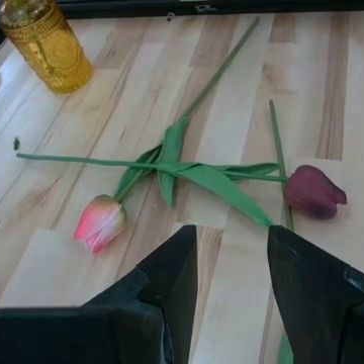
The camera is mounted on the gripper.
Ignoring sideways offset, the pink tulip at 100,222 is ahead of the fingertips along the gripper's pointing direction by 14.0 cm.
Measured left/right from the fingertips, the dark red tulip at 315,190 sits 7.3 cm right.
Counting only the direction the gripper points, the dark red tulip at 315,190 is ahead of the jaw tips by 13.1 cm.
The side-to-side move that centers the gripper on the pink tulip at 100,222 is 9.3 cm left.
